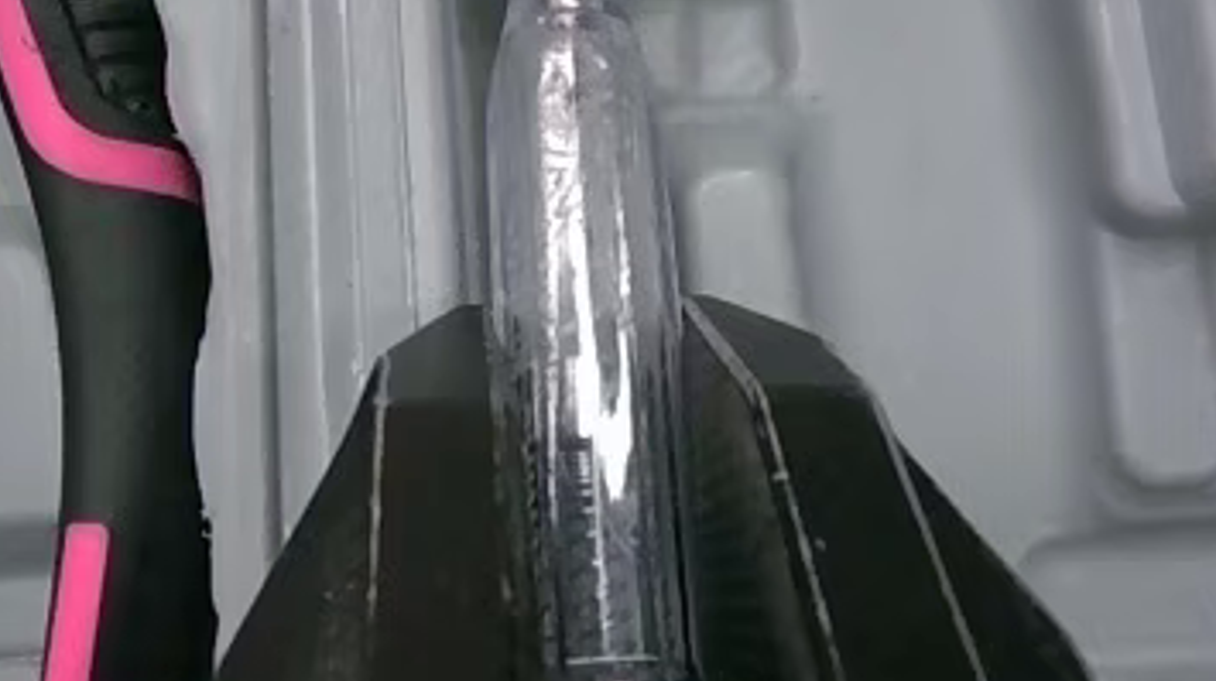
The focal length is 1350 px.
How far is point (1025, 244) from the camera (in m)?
0.111
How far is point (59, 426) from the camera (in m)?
0.120
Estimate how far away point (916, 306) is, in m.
0.112
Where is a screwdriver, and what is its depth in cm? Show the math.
Location: (587, 302)
Edges: (489, 144), (657, 134)
Size in the image = √((657 - 489)² + (144 - 134)²) = 168 px
True size ≈ 1.3 cm
Depth = focal length × true size / size in the image = 1350 × 1.3 / 168 = 10.4 cm
